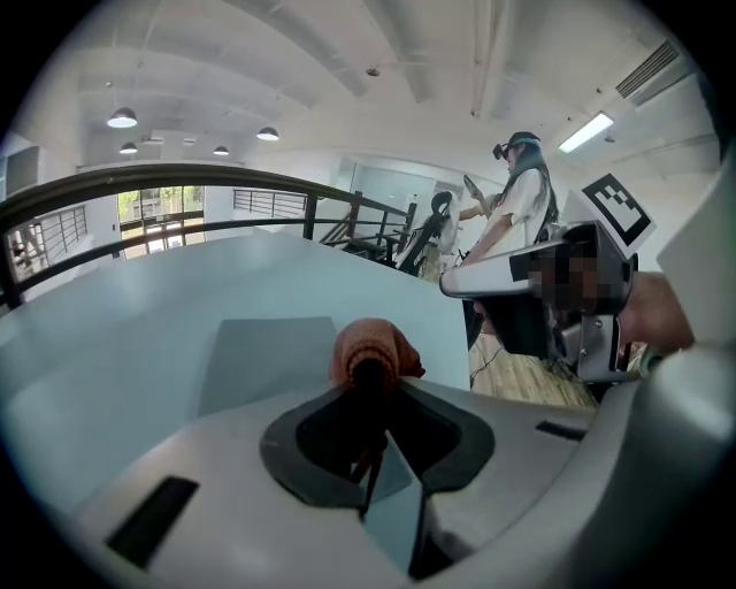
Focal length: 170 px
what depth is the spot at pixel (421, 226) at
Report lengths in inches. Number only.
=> 44.5
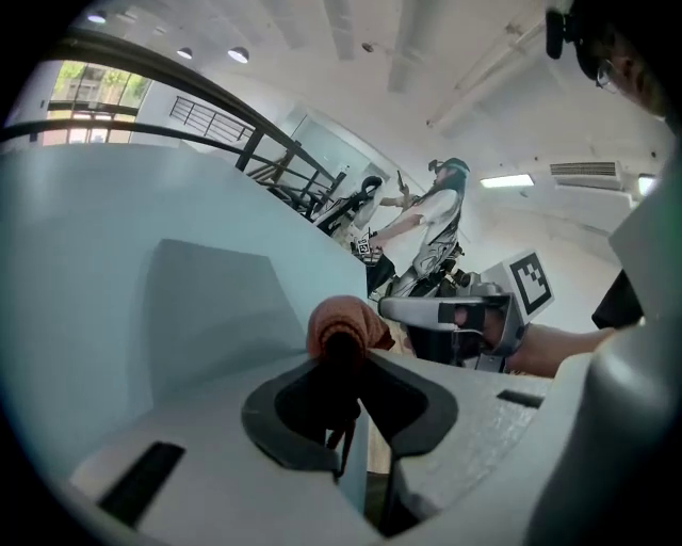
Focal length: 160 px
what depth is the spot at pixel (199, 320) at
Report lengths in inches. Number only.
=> 4.4
